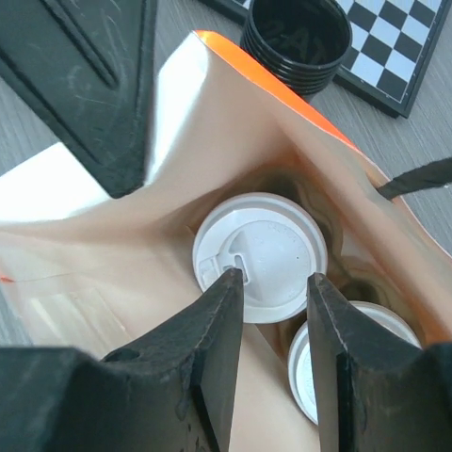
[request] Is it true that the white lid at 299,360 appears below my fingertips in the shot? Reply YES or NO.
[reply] YES
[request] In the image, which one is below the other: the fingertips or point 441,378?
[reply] point 441,378
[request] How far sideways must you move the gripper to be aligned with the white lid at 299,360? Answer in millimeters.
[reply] 13 to the right
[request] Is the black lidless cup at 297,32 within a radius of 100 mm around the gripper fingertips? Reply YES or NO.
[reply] NO
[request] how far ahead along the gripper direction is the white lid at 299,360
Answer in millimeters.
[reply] 7
